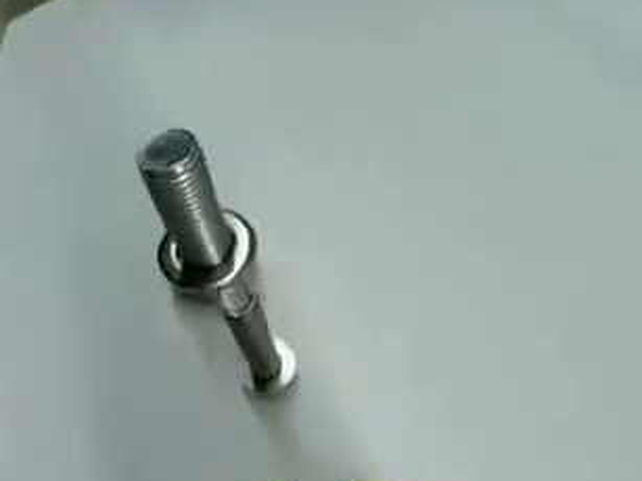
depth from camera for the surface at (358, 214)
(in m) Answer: 0.19 metres from the camera.
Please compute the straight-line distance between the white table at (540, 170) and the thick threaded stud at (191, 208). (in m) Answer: I'd say 0.17 metres.
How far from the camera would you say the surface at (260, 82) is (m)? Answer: About 0.25 metres.
